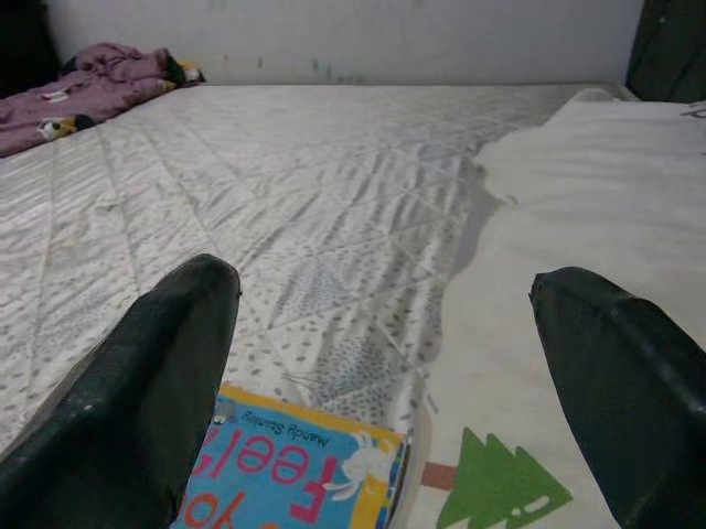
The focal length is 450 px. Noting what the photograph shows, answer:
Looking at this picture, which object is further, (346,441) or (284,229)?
(284,229)

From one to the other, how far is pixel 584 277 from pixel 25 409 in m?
0.402

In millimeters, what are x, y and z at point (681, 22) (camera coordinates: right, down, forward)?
(587, -422, 806)

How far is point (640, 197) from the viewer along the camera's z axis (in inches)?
9.80

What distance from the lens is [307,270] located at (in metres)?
0.487

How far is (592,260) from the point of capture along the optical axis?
22.0 centimetres

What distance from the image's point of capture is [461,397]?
199mm

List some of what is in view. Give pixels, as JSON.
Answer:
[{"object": "pale wall", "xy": [331, 40]}]

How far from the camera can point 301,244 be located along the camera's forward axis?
535 millimetres

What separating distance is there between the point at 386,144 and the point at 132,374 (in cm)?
81.0

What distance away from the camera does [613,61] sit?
1.090 metres

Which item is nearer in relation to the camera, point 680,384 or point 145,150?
point 680,384

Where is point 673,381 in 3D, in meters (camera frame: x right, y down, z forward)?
(0.044, 0.017, 0.062)

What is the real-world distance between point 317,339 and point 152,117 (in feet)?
3.196

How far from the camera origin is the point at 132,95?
1.244 meters

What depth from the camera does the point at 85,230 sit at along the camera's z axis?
1.986ft

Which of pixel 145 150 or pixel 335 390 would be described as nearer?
pixel 335 390

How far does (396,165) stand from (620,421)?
693 millimetres
